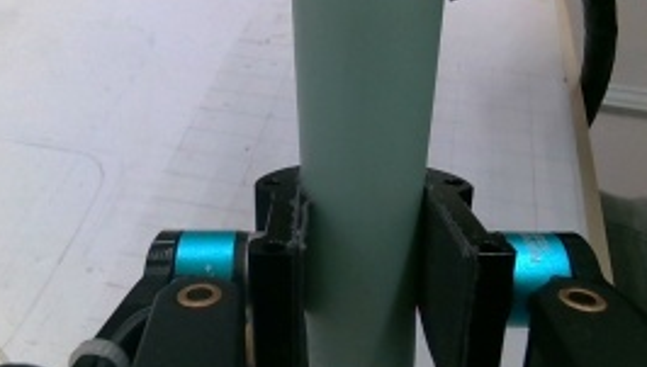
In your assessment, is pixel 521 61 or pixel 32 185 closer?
pixel 32 185

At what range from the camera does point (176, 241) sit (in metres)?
0.084

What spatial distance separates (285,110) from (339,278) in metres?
0.264

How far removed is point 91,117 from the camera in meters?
0.346

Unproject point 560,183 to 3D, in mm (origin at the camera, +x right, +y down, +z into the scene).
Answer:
(138, 0, 312)

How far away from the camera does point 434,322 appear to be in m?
0.091

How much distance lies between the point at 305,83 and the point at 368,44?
1.3cm

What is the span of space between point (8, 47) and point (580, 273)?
1.447ft

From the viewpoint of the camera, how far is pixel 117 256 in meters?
0.276

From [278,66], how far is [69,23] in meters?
0.183

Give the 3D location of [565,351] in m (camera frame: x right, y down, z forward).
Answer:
(0.028, 0.020, 0.063)

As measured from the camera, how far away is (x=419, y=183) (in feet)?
0.308

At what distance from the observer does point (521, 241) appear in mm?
83

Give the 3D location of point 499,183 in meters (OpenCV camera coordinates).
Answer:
(0.103, 0.000, 0.311)

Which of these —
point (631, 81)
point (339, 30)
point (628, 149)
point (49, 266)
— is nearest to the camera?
point (339, 30)

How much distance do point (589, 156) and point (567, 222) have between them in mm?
58

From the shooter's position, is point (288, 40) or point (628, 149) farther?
point (628, 149)

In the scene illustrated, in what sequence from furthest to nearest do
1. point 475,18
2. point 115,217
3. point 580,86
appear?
point 475,18 > point 580,86 > point 115,217

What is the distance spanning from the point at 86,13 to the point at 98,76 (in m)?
0.089

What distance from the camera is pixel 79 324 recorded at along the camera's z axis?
25.1 centimetres

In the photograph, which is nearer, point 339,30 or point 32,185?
point 339,30

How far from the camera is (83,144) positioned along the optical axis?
12.96 inches

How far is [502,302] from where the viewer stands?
0.077 metres
